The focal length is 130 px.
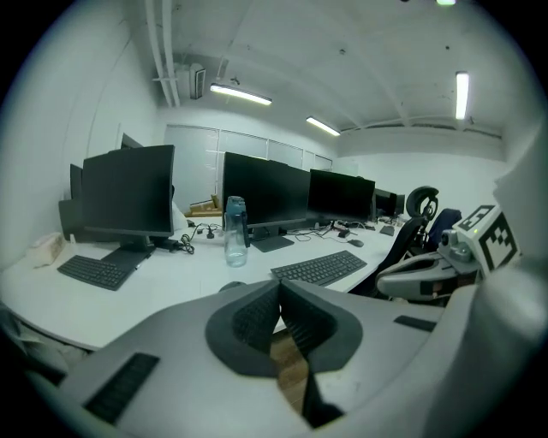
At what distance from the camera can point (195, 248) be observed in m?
0.555

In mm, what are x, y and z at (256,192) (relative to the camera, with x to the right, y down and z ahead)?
(-93, -111, 572)

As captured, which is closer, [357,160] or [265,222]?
[265,222]

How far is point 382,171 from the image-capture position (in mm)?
2938

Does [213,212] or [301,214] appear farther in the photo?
[213,212]

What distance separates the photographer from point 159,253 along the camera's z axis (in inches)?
17.51

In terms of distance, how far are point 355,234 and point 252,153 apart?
2.778 metres

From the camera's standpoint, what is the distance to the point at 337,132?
2.933 metres

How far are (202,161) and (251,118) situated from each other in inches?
60.19

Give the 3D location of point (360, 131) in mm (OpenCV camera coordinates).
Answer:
(2699, -2809, 3317)

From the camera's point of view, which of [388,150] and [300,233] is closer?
[300,233]

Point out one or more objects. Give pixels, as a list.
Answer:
- mouse [229, 286]

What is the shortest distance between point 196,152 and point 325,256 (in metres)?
2.973

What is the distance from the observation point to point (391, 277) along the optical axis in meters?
0.135

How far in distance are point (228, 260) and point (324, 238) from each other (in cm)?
64.9

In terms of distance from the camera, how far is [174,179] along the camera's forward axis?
2.161 metres

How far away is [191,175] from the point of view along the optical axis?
7.604 feet

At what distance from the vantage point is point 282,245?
680 millimetres
